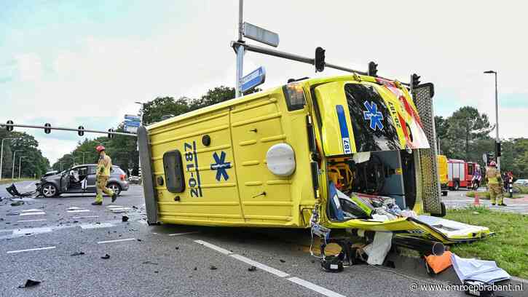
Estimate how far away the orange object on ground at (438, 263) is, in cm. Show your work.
Edge pixels: (424, 261), (452, 254)
Real size ≈ 28.9 cm
Size in the image = sqrt((452 - 424)^2 + (261 - 254)^2) = 29 px
Focal length ≈ 360 px
Depth = focal length * real size / size in the image = 360 * 28.9 / 29 = 358.8 cm
